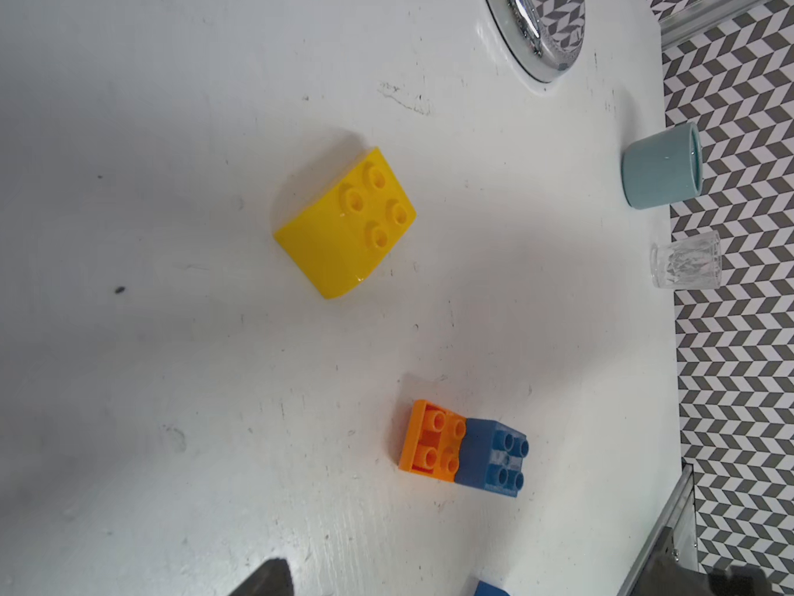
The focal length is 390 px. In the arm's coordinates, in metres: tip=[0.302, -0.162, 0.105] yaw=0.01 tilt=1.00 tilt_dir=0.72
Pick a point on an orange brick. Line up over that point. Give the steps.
Orange brick: pixel (430, 440)
Spot straight below the gripper: (271, 498)
Error right in the picture ≈ 0.071 m
Error up in the picture ≈ 0.015 m
Picture right, in the arm's axes = (cos(yaw), sin(yaw)) = (cos(0.01), sin(0.01)) = (1.000, 0.010)
Picture up, in the arm's axes = (-sin(yaw), cos(yaw)) = (-0.010, 1.000)
Move = error right × picture right + error up × picture up = 0.071 × (1.000, 0.010) + 0.015 × (-0.010, 1.000) = (0.071, 0.016) m
Goal = tip + move = (0.302, -0.162) + (0.071, 0.016) = (0.373, -0.146) m
Distance to move = √(0.071² + 0.016²) = 0.073 m
Already lined up (within 0.02 m)? 0.073 ≥ 0.02, so no
